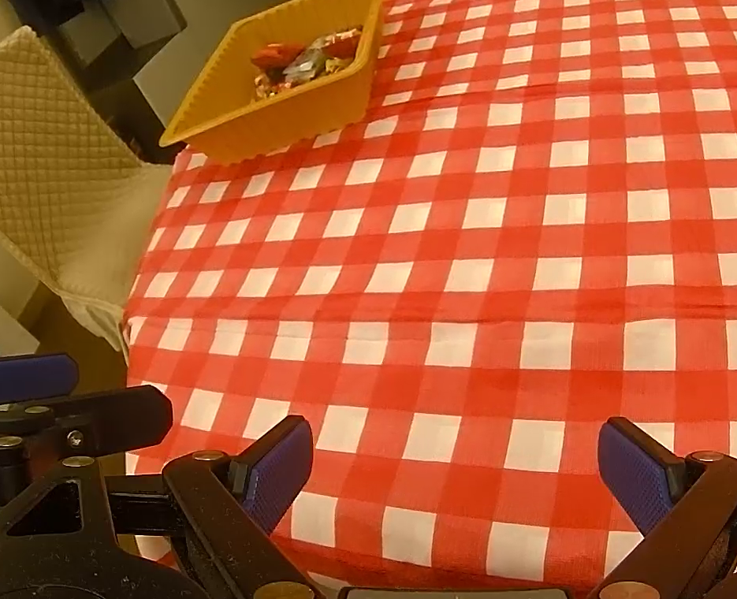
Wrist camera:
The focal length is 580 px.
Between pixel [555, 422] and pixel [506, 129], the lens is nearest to pixel [555, 422].
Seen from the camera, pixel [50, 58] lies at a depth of 124.4cm.
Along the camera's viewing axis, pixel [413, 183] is 45.0cm out.
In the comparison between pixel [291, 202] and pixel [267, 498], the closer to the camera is pixel [267, 498].
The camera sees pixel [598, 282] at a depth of 32.7cm.
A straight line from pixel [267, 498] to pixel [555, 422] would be 21.4cm long.
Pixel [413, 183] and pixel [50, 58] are 126.7cm apart.
